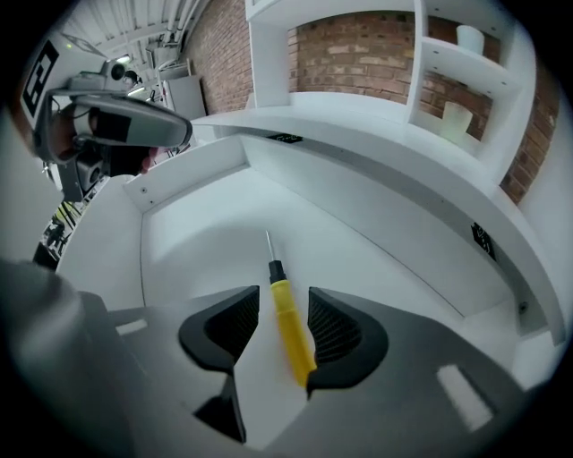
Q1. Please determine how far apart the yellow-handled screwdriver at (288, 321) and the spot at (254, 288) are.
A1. 4.9 centimetres

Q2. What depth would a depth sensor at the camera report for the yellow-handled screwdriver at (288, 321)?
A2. 10.6 centimetres

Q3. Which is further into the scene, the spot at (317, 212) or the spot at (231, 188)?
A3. the spot at (231, 188)

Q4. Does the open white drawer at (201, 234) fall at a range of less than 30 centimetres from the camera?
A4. yes

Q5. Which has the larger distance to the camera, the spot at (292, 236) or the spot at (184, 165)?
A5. the spot at (184, 165)

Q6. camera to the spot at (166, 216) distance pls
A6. 21.9 centimetres

